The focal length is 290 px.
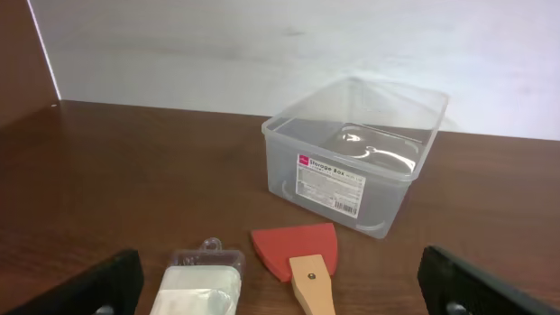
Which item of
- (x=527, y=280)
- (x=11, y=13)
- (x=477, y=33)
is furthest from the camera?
(x=11, y=13)

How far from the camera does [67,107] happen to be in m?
0.637

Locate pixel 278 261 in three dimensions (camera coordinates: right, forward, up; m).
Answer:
(-0.002, 0.294, -0.104)

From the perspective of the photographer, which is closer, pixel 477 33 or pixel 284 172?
pixel 284 172

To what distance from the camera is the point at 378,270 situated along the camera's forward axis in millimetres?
304

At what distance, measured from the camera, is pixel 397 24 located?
0.523 m

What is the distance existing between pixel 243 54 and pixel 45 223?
16.55 inches

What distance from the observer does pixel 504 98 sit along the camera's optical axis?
1.851 feet

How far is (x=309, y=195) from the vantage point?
1.197 ft

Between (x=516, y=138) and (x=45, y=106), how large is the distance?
1005mm

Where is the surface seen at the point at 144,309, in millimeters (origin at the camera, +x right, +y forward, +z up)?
(-120, 258, -135)

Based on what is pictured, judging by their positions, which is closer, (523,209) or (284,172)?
(284,172)

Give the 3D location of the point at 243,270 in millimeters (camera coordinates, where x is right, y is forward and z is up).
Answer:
(-37, 293, -113)

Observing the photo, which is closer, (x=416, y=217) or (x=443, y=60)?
(x=416, y=217)

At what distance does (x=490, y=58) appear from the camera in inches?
20.88

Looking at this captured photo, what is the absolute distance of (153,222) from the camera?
35.1 cm

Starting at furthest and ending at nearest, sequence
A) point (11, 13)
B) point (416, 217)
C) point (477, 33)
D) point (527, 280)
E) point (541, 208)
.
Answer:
point (11, 13) → point (477, 33) → point (541, 208) → point (416, 217) → point (527, 280)

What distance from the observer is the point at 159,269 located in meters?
0.295

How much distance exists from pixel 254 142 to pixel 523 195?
1.418ft

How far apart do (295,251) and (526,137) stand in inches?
23.42

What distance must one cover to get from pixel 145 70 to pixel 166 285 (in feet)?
1.684

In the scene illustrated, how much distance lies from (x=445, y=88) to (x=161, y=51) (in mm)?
570

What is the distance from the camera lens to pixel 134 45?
0.596 m
